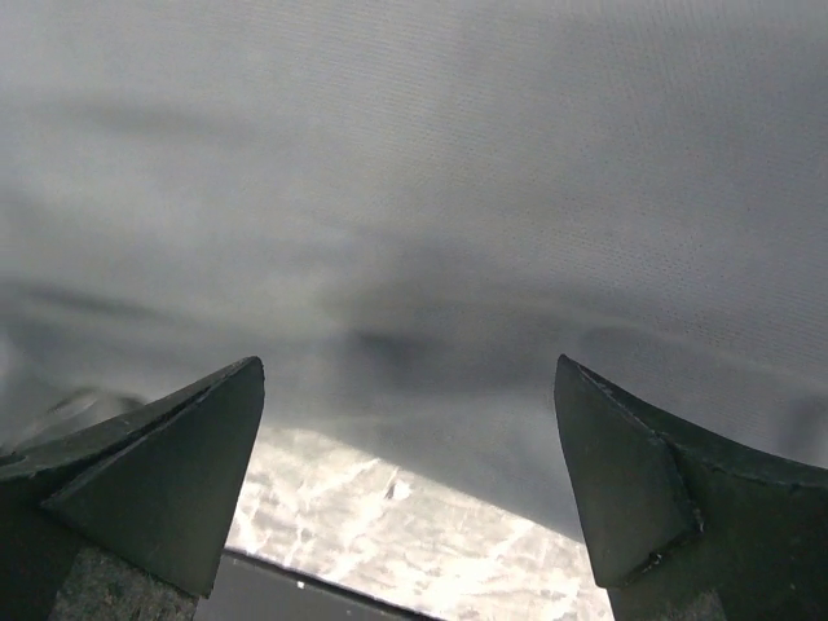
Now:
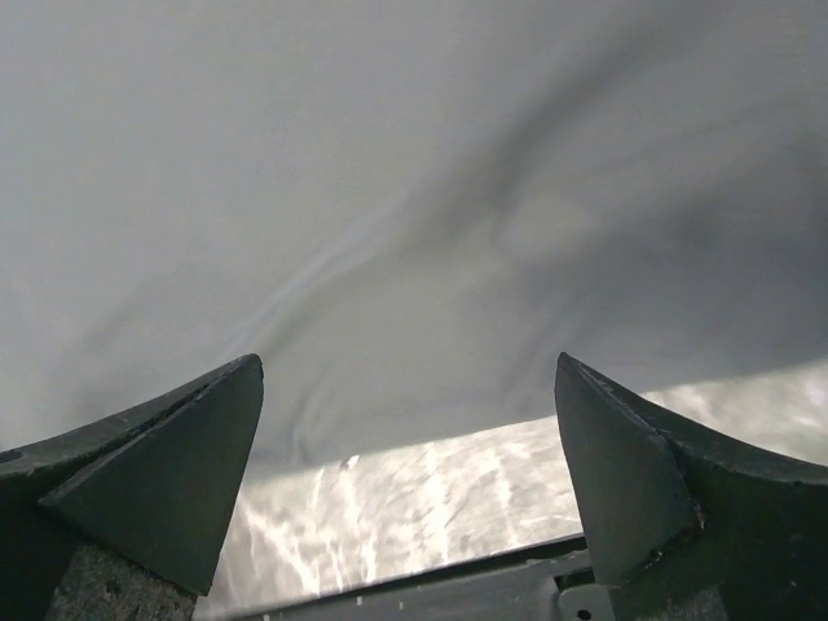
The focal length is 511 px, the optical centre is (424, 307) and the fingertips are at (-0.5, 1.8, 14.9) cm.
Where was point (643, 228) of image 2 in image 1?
out of view
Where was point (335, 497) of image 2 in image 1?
[347, 506]
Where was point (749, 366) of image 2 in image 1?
out of view
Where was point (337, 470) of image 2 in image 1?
[372, 488]
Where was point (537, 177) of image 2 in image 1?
out of view
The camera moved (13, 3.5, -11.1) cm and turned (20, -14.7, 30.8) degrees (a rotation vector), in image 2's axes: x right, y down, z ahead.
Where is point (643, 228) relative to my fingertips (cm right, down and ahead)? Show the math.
In image 1: out of view, so can't triangulate
Depth ≈ 19.2 cm
Right of the camera = (x - centre x) · depth / focal length = (643 - 424) · 19.2 / 511 = 8.2 cm
Down from the camera = (y - centre y) · depth / focal length = (228 - 307) · 19.2 / 511 = -3.0 cm
Offset = (right, down, depth) - fingertips = (8.2, -3.0, 19.2) - (-0.5, 1.8, 14.9) = (8.7, -4.8, 4.3) cm
Between the fingers? no
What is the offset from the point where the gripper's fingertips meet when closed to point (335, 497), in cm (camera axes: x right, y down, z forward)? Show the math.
In image 1: (347, 506)
Lens distortion: small
Corrected for the turn = (347, 506) rotated by (-20, 14.7, -30.8) degrees = (672, 732)
Parallax in x = 672 - 335 = 337 px
Pixels from centre = 672 - 424 = 248 px
Depth = (focal length · move right - pixels from centre · move ahead) / parallax = (511 · 13 - 248 · (-11.1)) / 337 = (6643 - (-2752.8)) / 337 = 9395.8 / 337 = 27.9 cm
Right of the camera = (x - centre x) · depth / focal length = (335 - 424) · 27.9 / 511 = -4.9 cm
Down from the camera = (y - centre y) · depth / focal length = (497 - 307) · 27.9 / 511 = 10.4 cm
Offset = (right, down, depth) - fingertips = (-4.9, 10.4, 27.9) - (-0.5, 1.8, 14.9) = (-4.4, 8.6, 13.0) cm
Between the fingers? no
